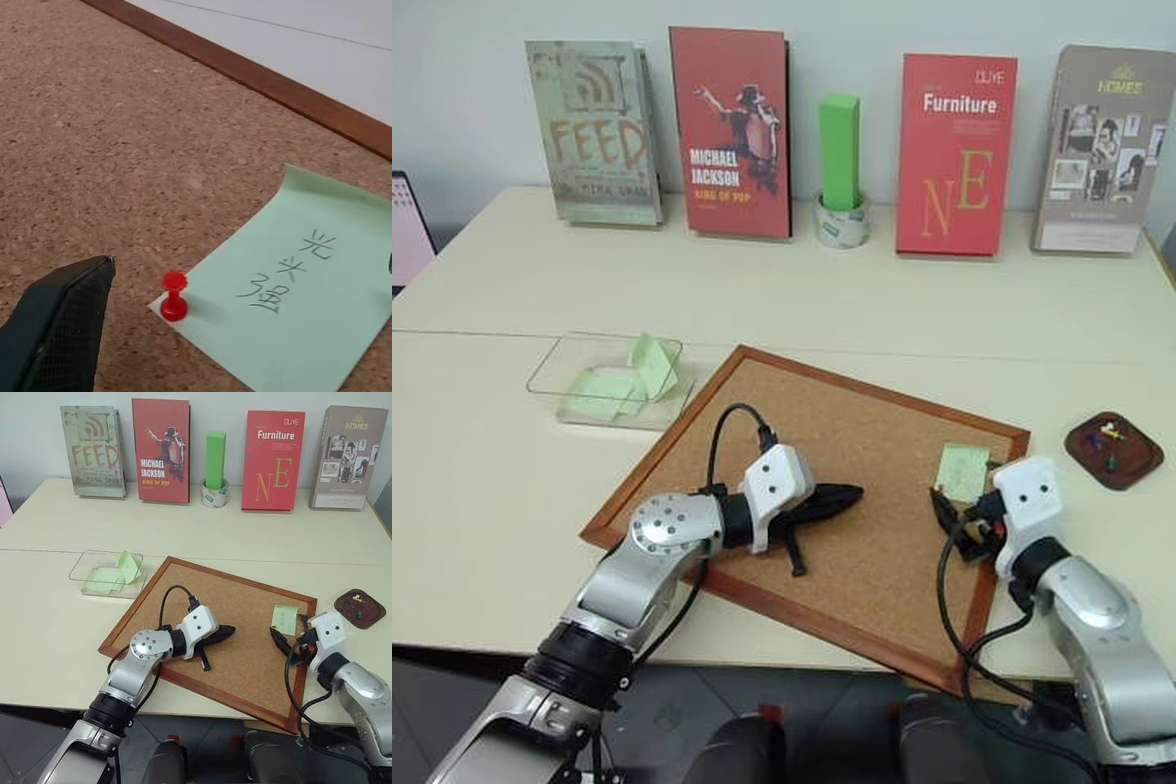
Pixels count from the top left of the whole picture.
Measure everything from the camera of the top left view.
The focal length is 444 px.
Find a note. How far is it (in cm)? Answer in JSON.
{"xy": [309, 304], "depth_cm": 11.8}
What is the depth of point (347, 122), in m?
0.179
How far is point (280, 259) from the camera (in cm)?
12.9
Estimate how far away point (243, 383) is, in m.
0.104
